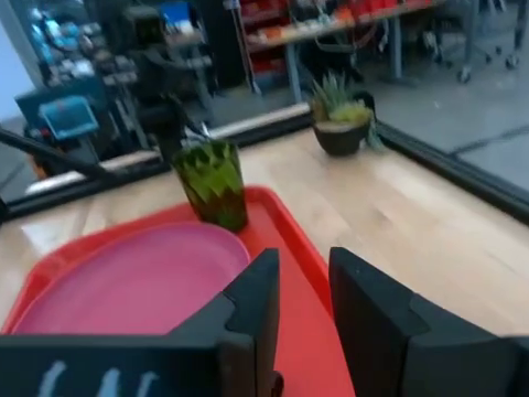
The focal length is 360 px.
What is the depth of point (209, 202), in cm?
45.6
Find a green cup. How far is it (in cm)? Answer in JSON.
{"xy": [206, 163], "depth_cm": 47.6}
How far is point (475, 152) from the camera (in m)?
2.219
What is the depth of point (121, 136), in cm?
297.6
